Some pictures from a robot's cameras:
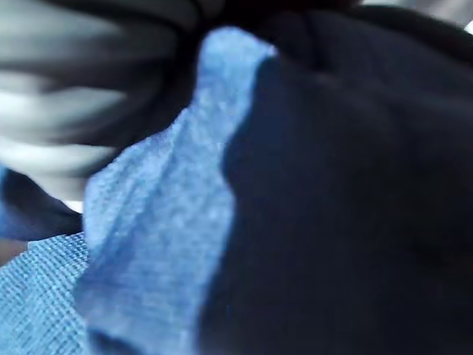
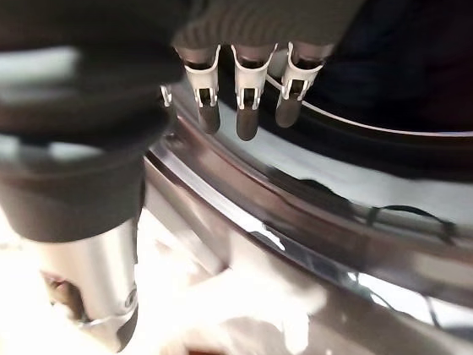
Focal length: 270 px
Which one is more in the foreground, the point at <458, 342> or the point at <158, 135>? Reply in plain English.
The point at <458, 342> and the point at <158, 135> differ in depth, and the closer of them is the point at <158, 135>.
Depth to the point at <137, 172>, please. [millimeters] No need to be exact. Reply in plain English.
From where the picture was taken, the point at <137, 172> is about 66 millimetres away.
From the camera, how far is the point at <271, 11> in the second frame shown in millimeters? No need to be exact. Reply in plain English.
The point at <271, 11> in the second frame shown lies at roughly 65 millimetres from the camera.
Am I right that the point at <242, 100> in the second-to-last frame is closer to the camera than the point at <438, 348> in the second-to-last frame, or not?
no
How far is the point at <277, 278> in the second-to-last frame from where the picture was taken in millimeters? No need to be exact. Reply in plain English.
The depth at the point at <277, 278> in the second-to-last frame is 49 millimetres.
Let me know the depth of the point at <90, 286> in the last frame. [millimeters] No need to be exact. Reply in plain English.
The point at <90, 286> in the last frame is at a depth of 69 millimetres.
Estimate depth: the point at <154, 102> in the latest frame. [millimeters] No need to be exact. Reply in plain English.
Looking through the camera, the point at <154, 102> in the latest frame is about 60 millimetres away.
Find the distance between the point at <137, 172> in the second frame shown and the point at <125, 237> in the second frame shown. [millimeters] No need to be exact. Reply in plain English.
As the crow flies, the point at <137, 172> in the second frame shown to the point at <125, 237> in the second frame shown is 20 millimetres.
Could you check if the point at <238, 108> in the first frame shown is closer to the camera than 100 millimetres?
yes
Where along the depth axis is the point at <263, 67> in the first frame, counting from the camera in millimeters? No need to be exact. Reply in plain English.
The camera's distance to the point at <263, 67> in the first frame comes out to 67 millimetres.
